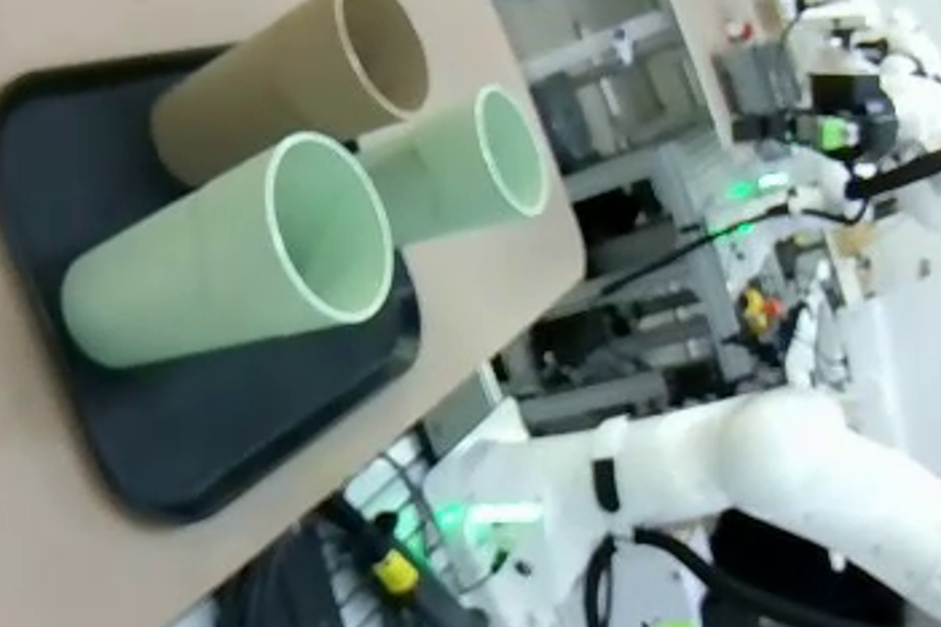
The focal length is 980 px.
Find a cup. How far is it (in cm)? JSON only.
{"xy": [333, 71], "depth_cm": 49.8}
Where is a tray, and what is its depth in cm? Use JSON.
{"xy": [183, 432], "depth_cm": 54.8}
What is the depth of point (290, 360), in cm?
63.7
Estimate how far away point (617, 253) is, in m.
2.544
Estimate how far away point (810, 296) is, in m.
2.541
